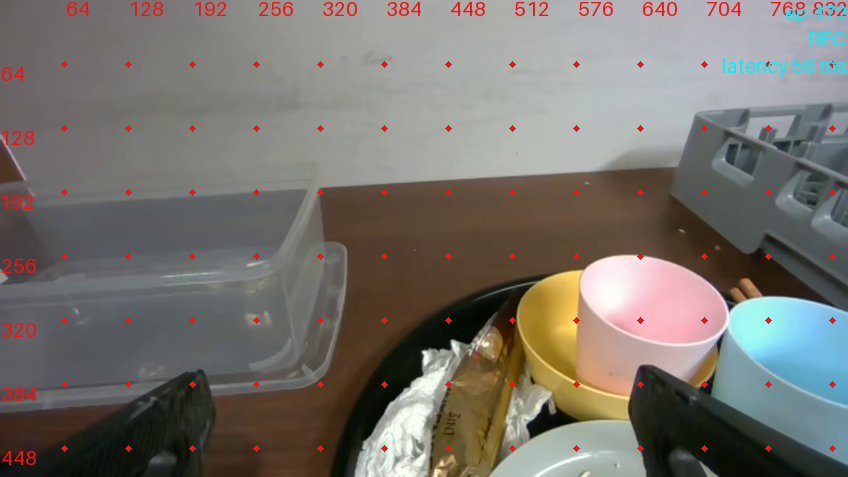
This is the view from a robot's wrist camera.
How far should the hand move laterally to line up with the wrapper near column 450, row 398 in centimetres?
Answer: 1.6 centimetres right or so.
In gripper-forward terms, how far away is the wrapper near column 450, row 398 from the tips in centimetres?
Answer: About 12.1 centimetres, forward only.
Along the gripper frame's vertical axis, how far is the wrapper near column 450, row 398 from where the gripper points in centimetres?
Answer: Looks like 12.8 centimetres down.
